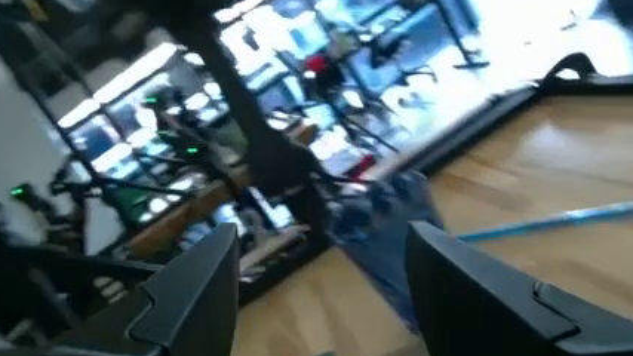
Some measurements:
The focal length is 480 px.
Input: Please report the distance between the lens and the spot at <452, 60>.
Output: about 168.2in
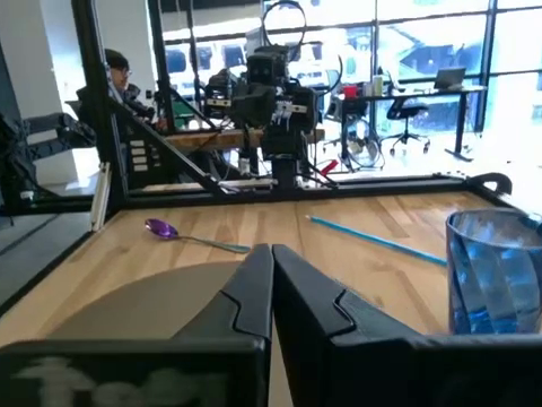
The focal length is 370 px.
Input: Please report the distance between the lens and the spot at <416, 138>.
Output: about 168.1in
